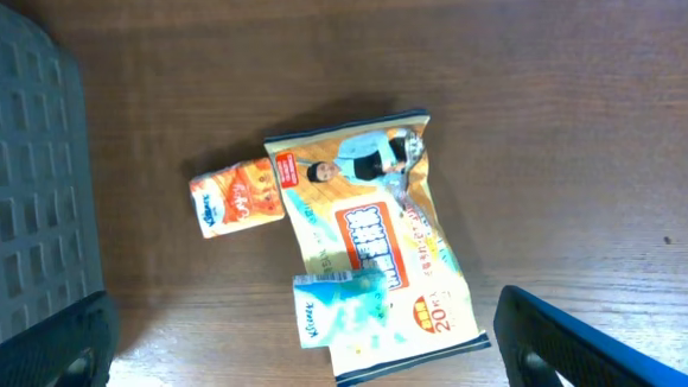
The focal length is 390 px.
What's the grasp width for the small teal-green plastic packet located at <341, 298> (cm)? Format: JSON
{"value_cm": 7.1}
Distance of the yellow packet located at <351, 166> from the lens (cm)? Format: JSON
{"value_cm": 30.4}
